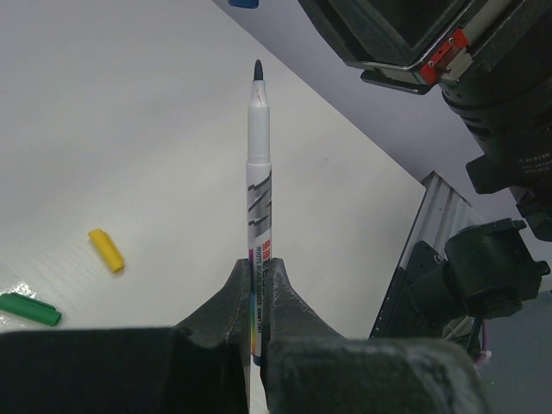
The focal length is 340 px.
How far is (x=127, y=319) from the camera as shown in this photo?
0.27 metres

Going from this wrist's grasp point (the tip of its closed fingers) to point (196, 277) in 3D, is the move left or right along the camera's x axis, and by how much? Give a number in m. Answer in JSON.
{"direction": "left", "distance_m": 0.072}

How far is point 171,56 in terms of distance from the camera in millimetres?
473

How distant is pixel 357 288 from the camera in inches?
15.94

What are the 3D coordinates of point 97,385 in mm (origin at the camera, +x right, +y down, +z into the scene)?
(-17, 16, 31)

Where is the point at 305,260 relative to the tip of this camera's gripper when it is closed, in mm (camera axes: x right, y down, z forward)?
(38, 34, 242)

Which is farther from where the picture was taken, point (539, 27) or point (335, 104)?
point (335, 104)

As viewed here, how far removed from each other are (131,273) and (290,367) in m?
0.29

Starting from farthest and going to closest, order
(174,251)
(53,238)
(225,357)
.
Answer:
1. (174,251)
2. (53,238)
3. (225,357)

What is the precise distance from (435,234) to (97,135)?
49.6 cm

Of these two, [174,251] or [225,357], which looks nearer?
[225,357]

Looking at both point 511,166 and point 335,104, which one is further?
point 335,104

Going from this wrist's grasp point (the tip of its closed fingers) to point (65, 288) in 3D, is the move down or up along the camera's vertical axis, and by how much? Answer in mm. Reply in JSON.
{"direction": "down", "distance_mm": 38}

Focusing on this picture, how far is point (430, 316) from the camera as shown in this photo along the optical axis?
402mm

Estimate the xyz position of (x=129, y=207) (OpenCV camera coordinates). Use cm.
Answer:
(-14.7, -0.2, 32.5)

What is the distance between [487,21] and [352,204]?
377 millimetres

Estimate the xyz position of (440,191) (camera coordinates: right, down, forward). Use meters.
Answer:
(0.295, -0.033, 0.615)

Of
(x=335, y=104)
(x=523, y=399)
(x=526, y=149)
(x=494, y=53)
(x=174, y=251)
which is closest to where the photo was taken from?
(x=494, y=53)

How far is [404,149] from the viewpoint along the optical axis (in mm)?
635

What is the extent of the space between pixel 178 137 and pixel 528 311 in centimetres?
59.9

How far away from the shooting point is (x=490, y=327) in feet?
1.56

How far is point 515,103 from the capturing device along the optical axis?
14.8cm

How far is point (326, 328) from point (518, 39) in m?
0.12

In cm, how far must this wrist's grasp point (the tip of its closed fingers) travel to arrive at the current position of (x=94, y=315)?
19.0

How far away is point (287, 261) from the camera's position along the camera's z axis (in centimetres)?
37.8

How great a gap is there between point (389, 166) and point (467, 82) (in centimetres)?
45.7

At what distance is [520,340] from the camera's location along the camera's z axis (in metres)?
0.49
